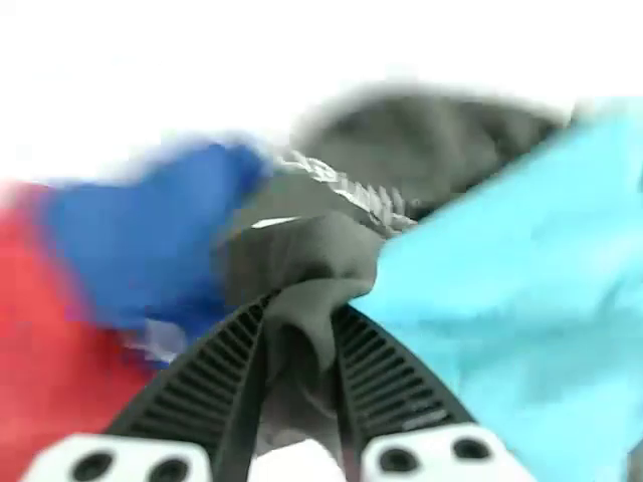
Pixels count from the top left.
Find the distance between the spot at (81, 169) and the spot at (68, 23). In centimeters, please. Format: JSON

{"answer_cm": 9.0}

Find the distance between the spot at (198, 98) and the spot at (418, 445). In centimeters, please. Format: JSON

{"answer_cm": 24.7}

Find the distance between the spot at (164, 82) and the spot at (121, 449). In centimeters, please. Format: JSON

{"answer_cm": 24.6}

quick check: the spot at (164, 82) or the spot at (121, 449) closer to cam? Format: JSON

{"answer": "spot at (121, 449)"}

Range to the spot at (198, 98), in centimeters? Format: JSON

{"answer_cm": 27.2}

